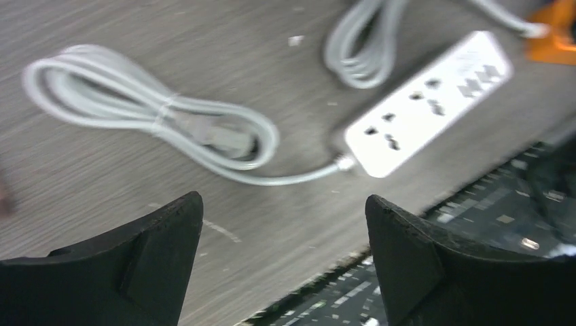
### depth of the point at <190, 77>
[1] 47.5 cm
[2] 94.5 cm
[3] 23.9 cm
3

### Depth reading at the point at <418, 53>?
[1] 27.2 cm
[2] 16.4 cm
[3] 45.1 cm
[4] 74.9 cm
1

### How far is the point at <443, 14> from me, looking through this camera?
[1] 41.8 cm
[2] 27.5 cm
2

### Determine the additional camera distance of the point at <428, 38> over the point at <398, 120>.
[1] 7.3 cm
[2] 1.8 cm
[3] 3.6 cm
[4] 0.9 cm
3

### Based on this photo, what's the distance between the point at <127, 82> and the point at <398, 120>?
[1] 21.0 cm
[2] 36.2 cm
1

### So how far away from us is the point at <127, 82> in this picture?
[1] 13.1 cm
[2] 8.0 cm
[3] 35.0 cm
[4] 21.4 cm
4

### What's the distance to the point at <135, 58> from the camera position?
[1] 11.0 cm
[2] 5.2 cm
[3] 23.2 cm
3

